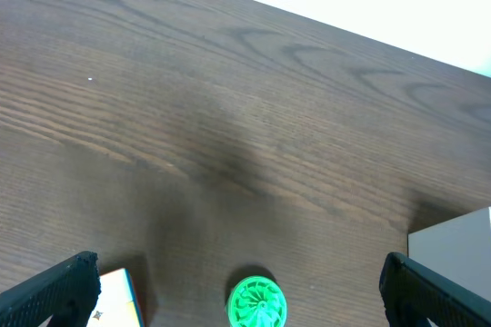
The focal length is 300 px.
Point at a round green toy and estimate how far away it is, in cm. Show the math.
Pixel: (256, 302)
Endpoints: (228, 301), (285, 301)
Span in the image = 285 − 228 = 57 px
Real span ≈ 5.0 cm
Depth = focal length × real span / span in the image = 300 × 5.0 / 57 = 26.3 cm
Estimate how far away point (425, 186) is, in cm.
38.9
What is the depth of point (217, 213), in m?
0.311
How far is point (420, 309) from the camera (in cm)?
7.5
